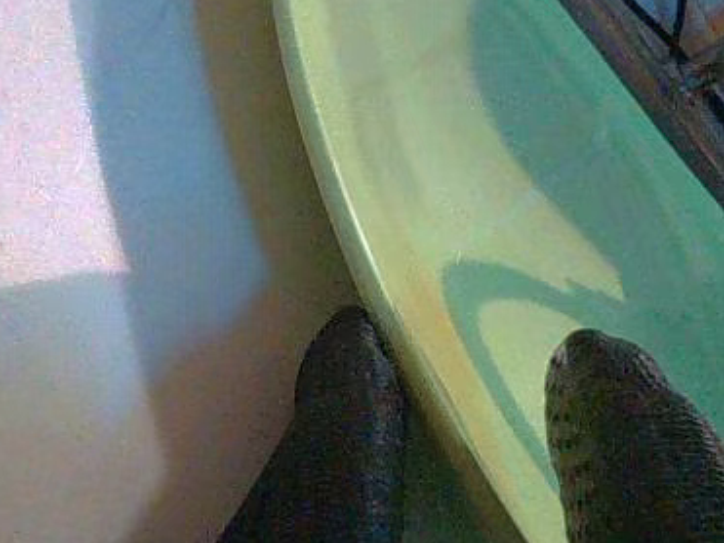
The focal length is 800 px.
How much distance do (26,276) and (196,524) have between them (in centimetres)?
3.2

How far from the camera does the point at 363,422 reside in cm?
7.7

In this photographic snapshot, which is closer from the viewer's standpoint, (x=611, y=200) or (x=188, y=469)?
(x=188, y=469)

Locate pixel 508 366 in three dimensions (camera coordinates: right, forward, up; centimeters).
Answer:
(2.6, 14.1, -1.7)

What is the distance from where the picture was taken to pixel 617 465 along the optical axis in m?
0.072

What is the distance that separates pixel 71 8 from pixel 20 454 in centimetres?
6.0

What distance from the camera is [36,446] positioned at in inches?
3.04

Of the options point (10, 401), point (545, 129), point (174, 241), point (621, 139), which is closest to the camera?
point (10, 401)

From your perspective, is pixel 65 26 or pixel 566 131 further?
pixel 566 131

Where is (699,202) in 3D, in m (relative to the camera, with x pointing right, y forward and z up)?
(0.119, 0.273, 0.024)

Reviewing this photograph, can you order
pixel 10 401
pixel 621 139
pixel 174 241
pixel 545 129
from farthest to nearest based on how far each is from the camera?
pixel 621 139
pixel 545 129
pixel 174 241
pixel 10 401

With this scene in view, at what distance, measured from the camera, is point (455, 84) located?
18.2 cm

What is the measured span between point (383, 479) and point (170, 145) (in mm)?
59

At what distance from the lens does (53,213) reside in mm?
91

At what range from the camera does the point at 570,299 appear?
0.178m

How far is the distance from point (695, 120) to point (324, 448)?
50.9cm

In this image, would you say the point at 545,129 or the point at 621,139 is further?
the point at 621,139

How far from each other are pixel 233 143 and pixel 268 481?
0.203 ft

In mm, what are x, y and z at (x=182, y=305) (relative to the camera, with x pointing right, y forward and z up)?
(-22, 99, -4)

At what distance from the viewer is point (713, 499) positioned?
0.212 feet

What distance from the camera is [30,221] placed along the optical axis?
8.8 cm

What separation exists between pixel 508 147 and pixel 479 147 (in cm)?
1.7

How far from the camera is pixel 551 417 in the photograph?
0.092m
